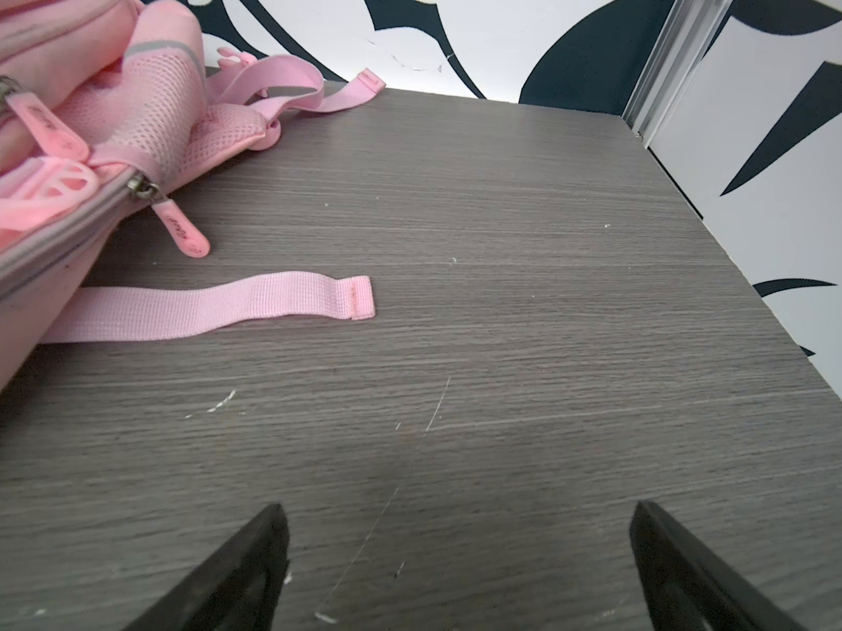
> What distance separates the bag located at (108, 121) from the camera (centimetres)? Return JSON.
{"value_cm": 17.6}
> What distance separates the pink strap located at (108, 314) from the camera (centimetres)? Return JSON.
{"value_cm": 16.2}
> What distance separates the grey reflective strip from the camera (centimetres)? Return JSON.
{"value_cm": 20.1}
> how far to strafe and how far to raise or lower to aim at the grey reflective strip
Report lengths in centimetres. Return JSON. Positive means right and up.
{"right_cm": -17.2, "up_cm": 12.7}
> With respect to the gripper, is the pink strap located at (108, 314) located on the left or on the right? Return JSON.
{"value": "left"}
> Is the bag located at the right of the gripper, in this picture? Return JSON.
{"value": false}
